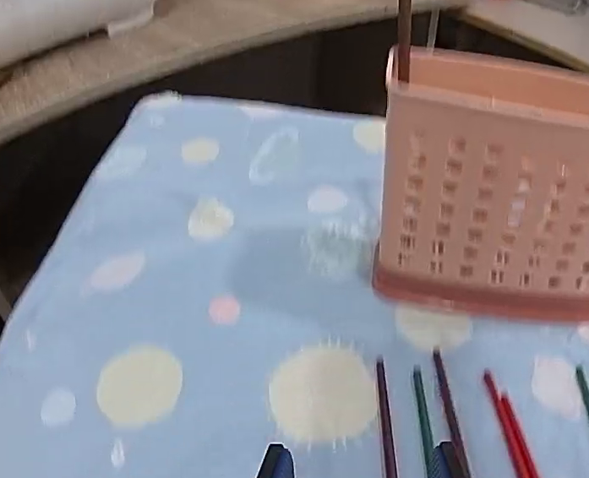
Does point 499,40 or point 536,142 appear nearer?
point 536,142

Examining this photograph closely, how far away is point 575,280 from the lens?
287 mm

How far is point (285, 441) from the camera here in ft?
0.84

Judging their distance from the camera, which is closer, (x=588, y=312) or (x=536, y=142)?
(x=536, y=142)

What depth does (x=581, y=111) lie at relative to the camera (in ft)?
0.90

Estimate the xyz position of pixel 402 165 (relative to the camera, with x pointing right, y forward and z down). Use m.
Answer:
(0.056, 0.269, -0.039)

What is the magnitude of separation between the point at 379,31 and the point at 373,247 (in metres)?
0.65

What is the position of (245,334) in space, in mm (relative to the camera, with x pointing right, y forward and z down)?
(-30, 308, 57)

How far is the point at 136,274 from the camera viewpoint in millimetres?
345

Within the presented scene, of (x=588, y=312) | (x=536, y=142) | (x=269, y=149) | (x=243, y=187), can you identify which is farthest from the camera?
(x=269, y=149)

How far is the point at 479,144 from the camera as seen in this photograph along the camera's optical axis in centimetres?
24.4

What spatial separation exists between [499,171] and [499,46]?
0.66 meters

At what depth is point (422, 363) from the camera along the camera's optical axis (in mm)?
288

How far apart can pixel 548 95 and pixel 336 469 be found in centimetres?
24.4

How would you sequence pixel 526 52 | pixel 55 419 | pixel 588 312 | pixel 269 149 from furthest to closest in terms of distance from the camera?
pixel 526 52
pixel 269 149
pixel 588 312
pixel 55 419

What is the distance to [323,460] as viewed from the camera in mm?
247

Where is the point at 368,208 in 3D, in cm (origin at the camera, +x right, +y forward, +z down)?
(5.5, 39.3, -2.4)

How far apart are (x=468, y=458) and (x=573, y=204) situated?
148 millimetres

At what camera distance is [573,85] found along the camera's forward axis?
0.27 meters

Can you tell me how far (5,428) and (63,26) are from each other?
1.501 feet

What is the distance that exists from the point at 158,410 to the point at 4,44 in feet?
1.51

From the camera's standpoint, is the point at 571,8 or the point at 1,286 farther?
the point at 571,8

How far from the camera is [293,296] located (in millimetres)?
330
